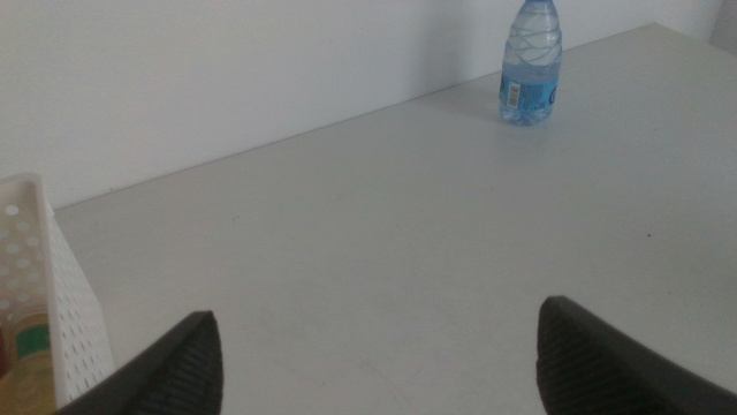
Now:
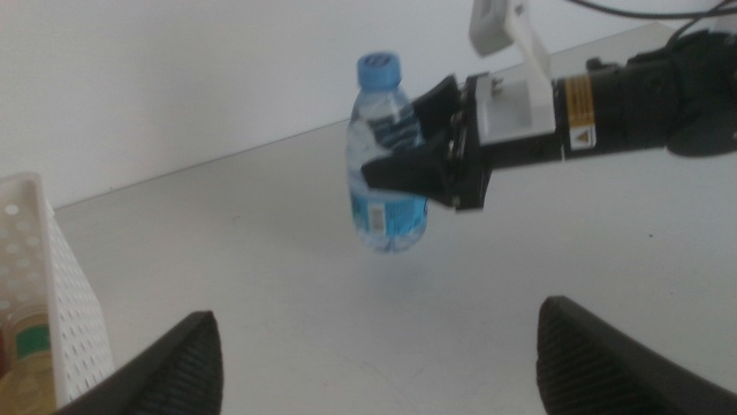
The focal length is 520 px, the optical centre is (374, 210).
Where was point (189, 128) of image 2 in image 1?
[189, 128]
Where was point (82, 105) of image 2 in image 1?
[82, 106]
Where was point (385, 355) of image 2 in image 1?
[384, 355]
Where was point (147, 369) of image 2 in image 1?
on the gripper
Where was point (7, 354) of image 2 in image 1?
[7, 354]
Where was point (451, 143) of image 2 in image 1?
moved
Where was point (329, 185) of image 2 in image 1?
[329, 185]
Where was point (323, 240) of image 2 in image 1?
[322, 240]
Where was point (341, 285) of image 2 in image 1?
[341, 285]
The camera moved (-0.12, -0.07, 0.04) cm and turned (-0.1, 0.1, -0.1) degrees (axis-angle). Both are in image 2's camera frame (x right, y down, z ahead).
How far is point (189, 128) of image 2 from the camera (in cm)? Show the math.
In image 1: (189, 128)
Lens distortion: small
Without the rotation = (189, 128) rotated by (0.1, -0.1, 0.1) degrees = (188, 127)
Disparity in x = 188 - 189 = -1 px, too small to triangulate
Depth ≈ 59.9 cm
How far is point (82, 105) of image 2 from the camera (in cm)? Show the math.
In image 1: (82, 106)
Lens distortion: small
Without the rotation = (82, 106) rotated by (0.1, -0.1, 0.1) degrees = (81, 104)
Disparity in x = 81 - 82 = -1 px, too small to triangulate
Depth ≈ 53.5 cm
